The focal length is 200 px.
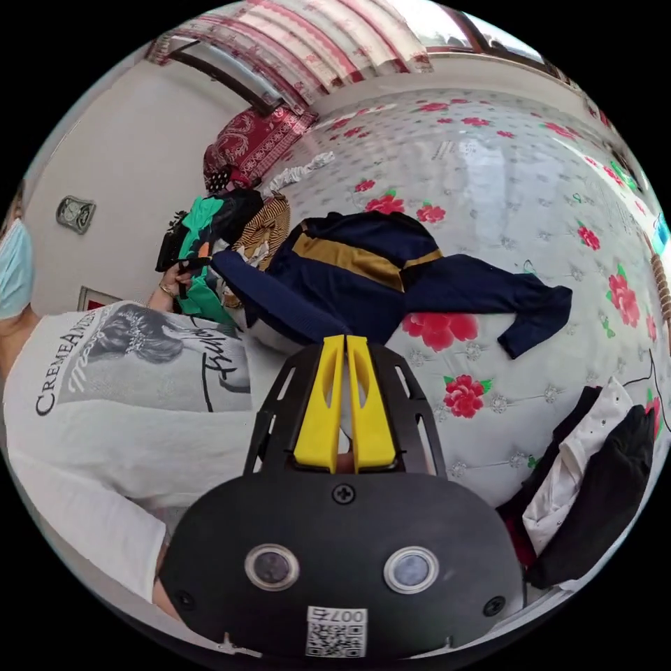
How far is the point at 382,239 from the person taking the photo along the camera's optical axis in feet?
1.590

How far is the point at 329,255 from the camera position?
0.567m

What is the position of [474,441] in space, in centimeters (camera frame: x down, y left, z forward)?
(18.1, -25.6, 28.6)

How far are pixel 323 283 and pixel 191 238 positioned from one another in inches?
30.96

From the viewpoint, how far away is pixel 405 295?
1.355ft

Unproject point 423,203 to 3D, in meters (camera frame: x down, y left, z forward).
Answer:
(-0.402, -0.249, 0.450)

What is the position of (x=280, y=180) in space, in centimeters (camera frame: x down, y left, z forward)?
(-100.8, 34.7, 94.2)

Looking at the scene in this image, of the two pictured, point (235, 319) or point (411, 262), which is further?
point (235, 319)

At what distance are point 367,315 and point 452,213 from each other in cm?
36.7

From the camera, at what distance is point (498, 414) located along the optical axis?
0.906 feet

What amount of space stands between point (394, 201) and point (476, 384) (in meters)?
0.556

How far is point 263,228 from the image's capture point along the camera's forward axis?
83.7 centimetres

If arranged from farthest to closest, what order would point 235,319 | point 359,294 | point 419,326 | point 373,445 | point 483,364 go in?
point 235,319 → point 359,294 → point 419,326 → point 483,364 → point 373,445

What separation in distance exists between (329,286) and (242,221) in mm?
751

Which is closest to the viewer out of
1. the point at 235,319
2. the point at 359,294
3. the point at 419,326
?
the point at 419,326

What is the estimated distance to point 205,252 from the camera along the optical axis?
793mm

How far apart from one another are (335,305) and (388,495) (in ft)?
1.621

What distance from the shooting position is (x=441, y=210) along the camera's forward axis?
41.8cm

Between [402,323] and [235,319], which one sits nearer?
[402,323]

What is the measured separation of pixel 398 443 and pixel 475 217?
0.572 metres

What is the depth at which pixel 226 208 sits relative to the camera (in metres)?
0.790

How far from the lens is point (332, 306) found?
518 mm

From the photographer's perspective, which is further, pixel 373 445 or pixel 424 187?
pixel 424 187
